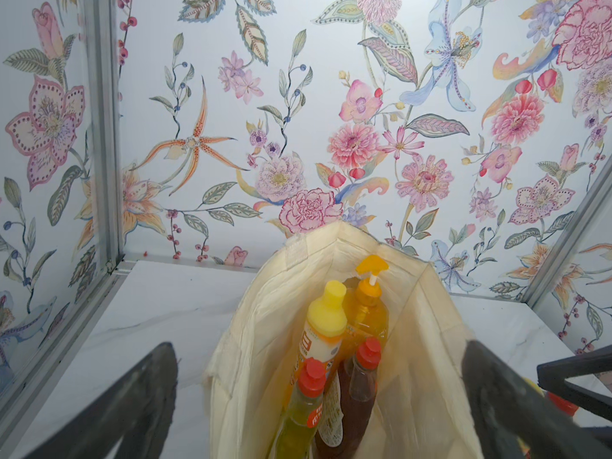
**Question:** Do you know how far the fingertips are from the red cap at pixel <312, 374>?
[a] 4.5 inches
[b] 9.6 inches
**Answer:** b

